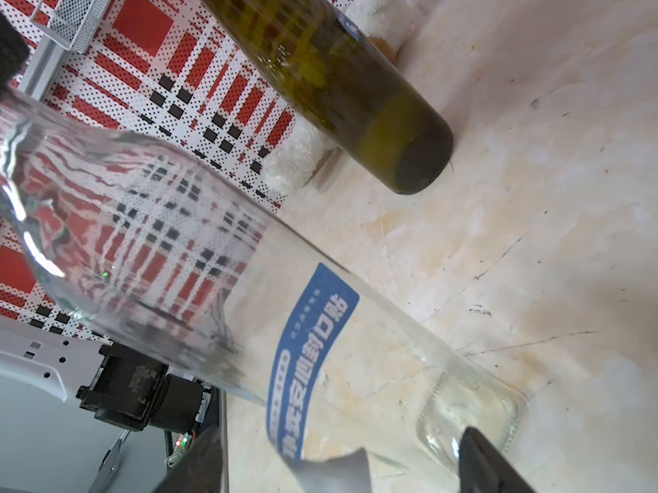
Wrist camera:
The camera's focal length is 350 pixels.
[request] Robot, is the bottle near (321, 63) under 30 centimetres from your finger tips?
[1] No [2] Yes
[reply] 2
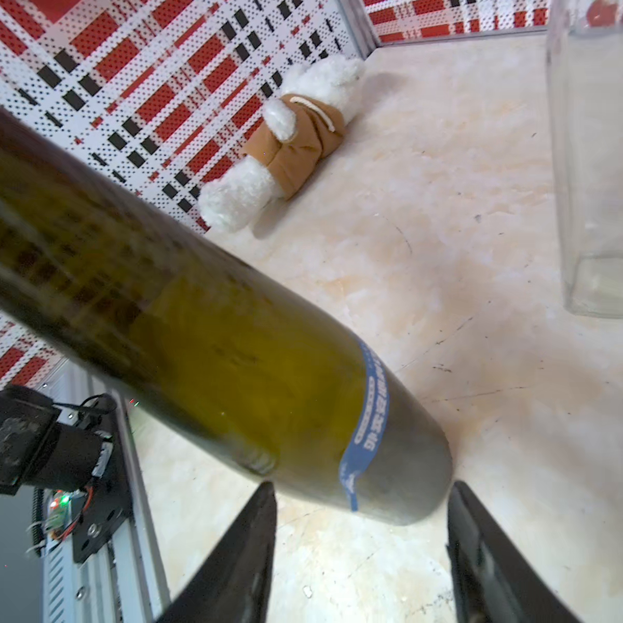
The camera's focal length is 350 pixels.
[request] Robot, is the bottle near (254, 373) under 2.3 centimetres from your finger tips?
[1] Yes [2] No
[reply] 2
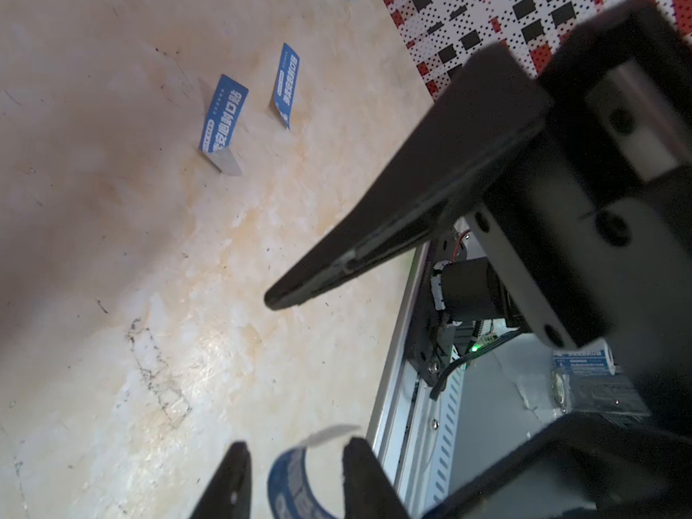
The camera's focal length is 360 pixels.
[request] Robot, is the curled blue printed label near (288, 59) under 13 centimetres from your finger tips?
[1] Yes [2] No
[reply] 2
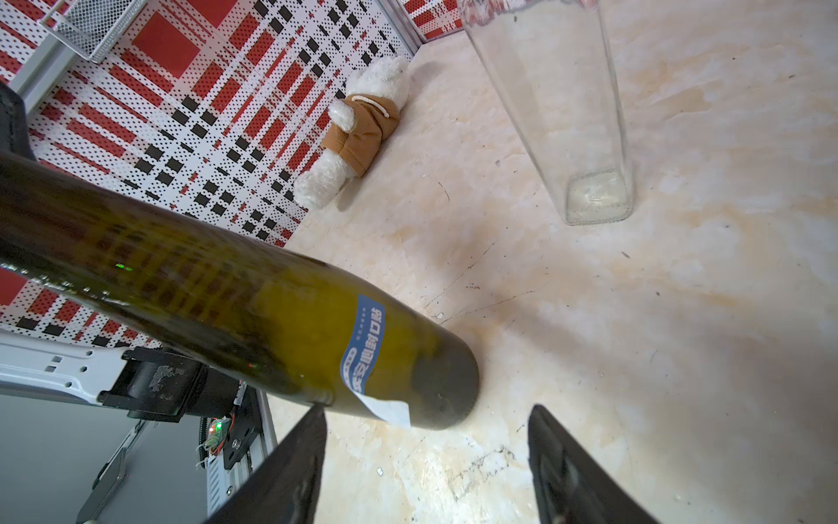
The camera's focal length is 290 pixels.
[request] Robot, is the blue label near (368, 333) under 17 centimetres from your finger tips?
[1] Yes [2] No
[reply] 1
